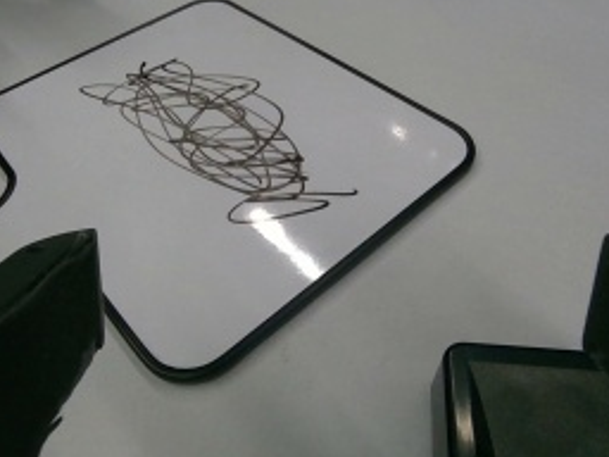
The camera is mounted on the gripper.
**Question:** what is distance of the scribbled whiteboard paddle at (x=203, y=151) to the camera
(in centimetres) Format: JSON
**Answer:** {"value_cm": 23.0}

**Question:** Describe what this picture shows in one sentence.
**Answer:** A small whiteboard with a black rim and dark scribbles on it lies on a pale surface, with dark gripper parts showing at the lower edges of the view.

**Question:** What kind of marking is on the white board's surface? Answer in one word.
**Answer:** Scribble

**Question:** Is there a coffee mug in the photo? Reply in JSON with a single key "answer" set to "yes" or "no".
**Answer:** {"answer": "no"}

